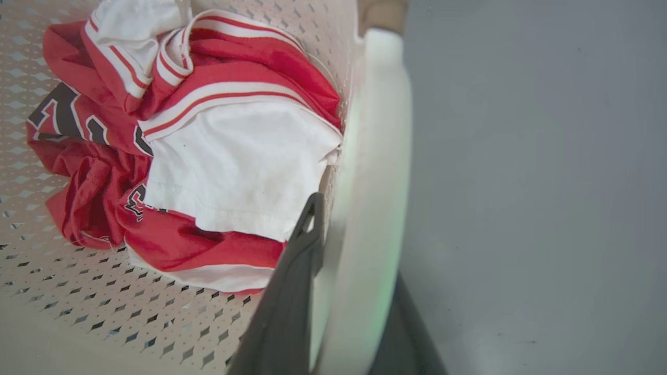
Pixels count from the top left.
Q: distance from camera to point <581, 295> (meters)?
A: 0.212 meters
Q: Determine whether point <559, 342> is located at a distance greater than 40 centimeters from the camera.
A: nope
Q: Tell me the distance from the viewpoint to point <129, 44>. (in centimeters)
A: 18.3 centimeters
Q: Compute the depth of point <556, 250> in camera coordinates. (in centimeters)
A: 21.1 centimeters
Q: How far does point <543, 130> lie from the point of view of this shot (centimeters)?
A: 20.5 centimeters
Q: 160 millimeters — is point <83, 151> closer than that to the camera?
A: nope
